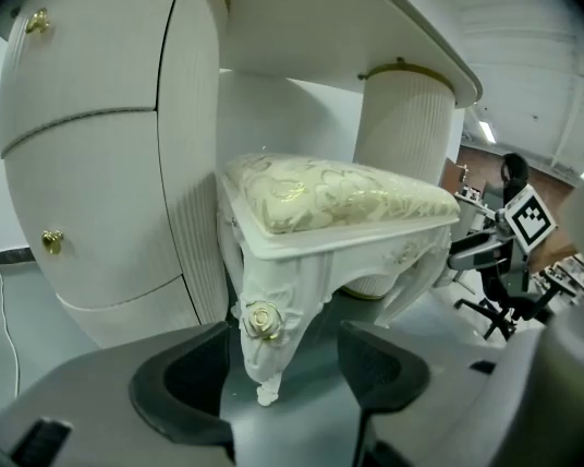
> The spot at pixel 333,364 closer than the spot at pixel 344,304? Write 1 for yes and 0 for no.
1
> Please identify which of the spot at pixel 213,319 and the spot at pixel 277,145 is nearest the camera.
The spot at pixel 213,319
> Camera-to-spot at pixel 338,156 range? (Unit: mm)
Approx. 763 mm
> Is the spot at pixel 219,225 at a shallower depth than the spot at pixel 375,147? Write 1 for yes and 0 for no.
1
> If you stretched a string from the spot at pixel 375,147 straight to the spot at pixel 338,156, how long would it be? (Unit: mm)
Approx. 376 mm
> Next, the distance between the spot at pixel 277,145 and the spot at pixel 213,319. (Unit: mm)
Approx. 662 mm
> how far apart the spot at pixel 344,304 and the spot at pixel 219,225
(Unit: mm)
Approx. 488 mm
